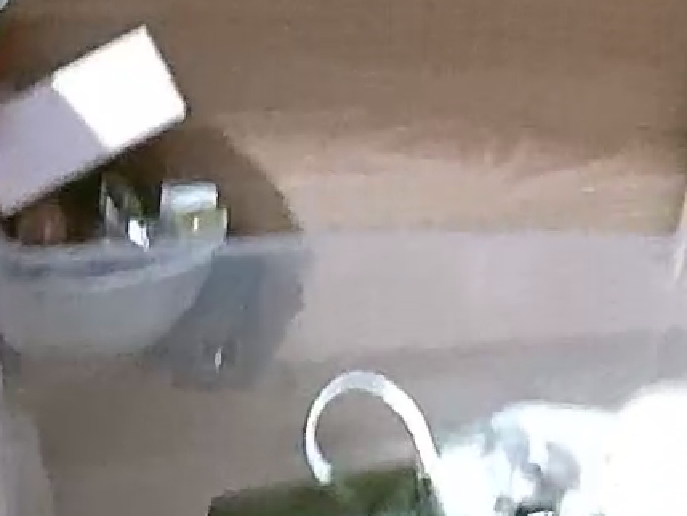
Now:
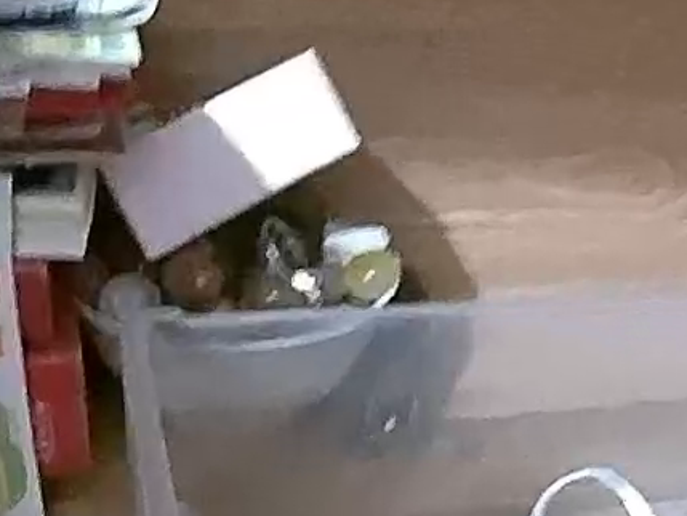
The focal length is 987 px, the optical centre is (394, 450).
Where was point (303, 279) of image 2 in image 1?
[136, 228]
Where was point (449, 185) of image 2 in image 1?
[284, 152]
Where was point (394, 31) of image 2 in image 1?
[233, 11]
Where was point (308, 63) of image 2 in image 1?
[141, 39]
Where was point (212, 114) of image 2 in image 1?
[58, 86]
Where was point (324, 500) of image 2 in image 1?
[151, 420]
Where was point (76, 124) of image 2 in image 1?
out of view
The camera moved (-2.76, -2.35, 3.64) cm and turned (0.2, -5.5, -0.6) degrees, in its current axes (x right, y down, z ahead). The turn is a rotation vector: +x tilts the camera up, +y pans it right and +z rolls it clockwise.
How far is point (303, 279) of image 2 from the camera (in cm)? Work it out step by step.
Same point in image 1: (136, 228)
Lens distortion: too large to triangulate
Depth by eye ≈ 29.1 cm
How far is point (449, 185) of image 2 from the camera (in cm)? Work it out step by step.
Same point in image 1: (284, 152)
Lens distortion: too large to triangulate
Depth by eye ≈ 38.2 cm
